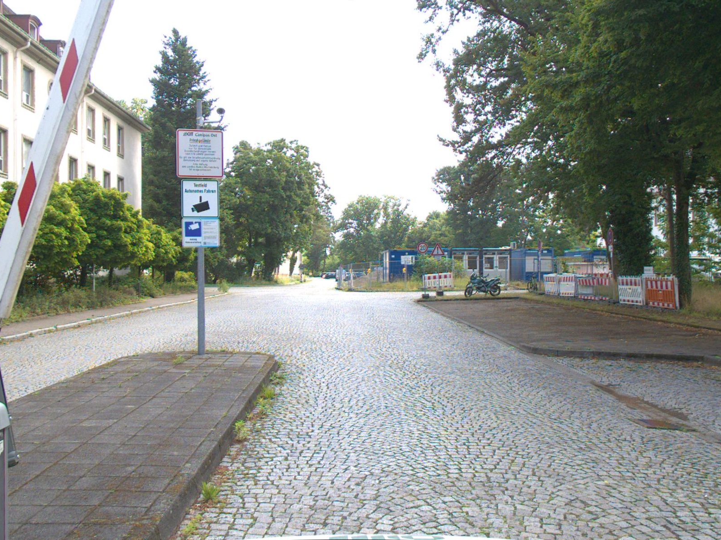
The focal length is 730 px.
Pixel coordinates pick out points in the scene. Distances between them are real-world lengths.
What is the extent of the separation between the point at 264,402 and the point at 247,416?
2.41 feet

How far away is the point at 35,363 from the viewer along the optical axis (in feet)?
41.0

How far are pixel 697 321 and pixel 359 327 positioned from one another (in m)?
9.35

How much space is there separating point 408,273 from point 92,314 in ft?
112

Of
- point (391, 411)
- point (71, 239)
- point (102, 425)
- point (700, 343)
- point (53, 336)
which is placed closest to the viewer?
point (102, 425)

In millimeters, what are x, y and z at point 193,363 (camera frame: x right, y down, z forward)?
(-2440, 1306, 10623)

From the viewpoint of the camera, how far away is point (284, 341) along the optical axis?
52.5ft

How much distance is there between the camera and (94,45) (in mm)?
2844

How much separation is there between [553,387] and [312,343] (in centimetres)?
643

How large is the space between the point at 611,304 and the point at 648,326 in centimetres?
883

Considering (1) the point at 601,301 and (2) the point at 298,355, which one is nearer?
(2) the point at 298,355

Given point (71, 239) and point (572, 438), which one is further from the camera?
point (71, 239)

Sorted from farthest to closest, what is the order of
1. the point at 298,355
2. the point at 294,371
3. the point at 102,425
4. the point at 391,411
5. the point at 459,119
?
the point at 459,119 → the point at 298,355 → the point at 294,371 → the point at 391,411 → the point at 102,425

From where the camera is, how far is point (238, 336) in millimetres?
16747

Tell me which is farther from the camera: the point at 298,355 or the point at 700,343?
the point at 700,343

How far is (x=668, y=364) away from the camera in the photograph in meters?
13.1

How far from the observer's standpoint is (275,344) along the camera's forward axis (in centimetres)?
1541

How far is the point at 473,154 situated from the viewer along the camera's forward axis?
130 ft

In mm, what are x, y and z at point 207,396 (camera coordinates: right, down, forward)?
(-1688, 1332, 8008)

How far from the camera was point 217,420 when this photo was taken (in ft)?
22.5

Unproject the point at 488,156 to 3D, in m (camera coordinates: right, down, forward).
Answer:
(7.34, -6.21, 41.97)

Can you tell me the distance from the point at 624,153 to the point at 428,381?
698 inches

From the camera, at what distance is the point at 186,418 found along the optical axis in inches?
268
